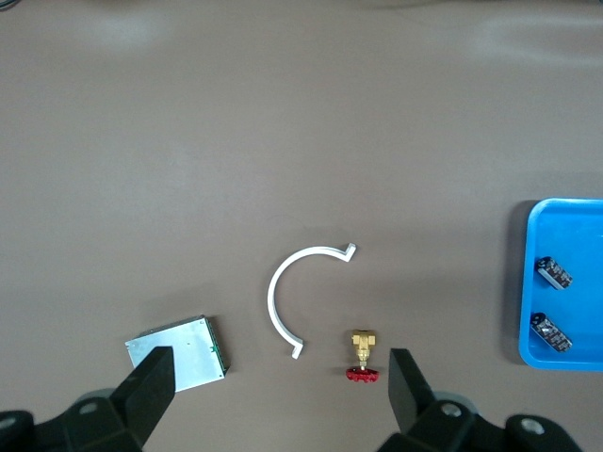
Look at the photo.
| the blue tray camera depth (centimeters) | 57 |
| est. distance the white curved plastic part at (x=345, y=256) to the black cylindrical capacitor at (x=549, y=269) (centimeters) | 31 |
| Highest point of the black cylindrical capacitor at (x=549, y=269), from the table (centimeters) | 3 |
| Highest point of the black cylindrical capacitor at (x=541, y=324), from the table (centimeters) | 3 |
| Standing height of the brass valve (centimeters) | 3 |
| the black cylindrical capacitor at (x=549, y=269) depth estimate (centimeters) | 55 |
